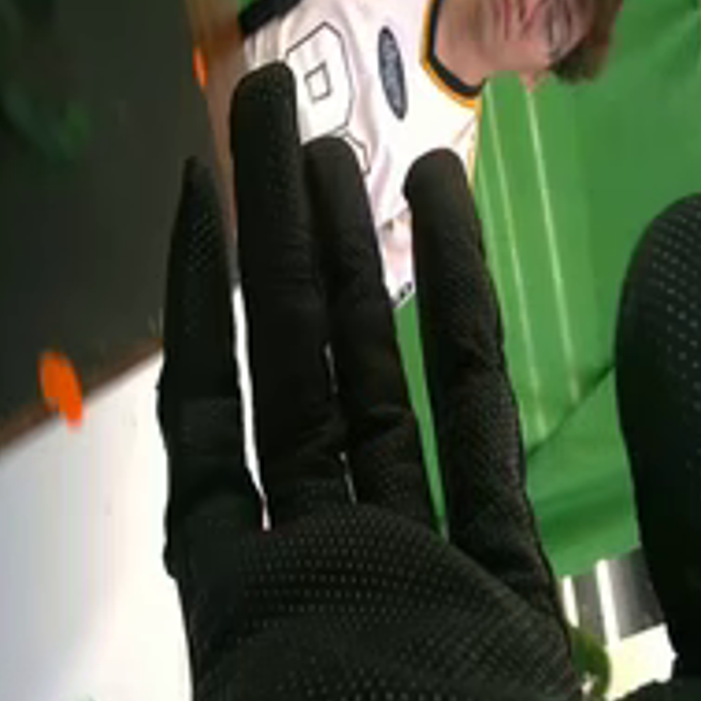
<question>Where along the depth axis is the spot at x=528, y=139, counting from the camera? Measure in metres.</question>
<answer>1.25 meters.</answer>
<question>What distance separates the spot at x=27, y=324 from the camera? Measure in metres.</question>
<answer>0.18 meters.</answer>
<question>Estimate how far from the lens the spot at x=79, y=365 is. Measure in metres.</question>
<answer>0.20 meters.</answer>
